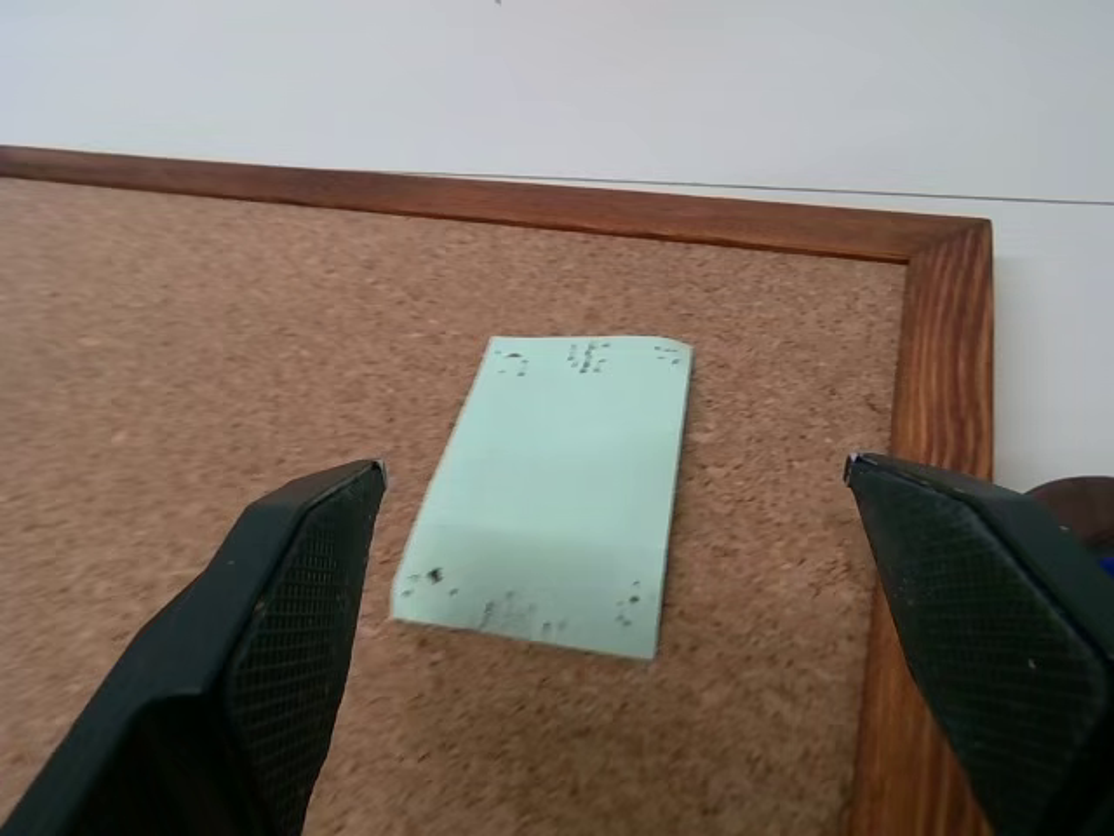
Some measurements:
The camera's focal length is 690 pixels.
Operator: Tell me the width of the green note in the real world.
A. 0.026 meters
B. 0.050 meters
Robot: B. 0.050 meters
Operator: what is distance of the green note to the camera
A. 0.138 meters
B. 0.075 meters
Robot: A. 0.138 meters
